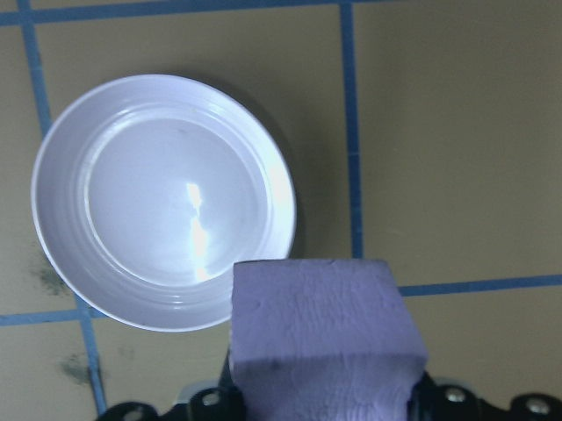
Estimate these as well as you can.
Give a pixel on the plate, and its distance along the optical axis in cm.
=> (162,197), 32.6 cm
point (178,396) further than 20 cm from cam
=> Yes.
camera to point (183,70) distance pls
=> Estimated at 31.0 cm.
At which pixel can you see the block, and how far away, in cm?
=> (320,333), 12.4 cm
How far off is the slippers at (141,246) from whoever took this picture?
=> I'd need a view that shows the slippers, and this one doesn't.
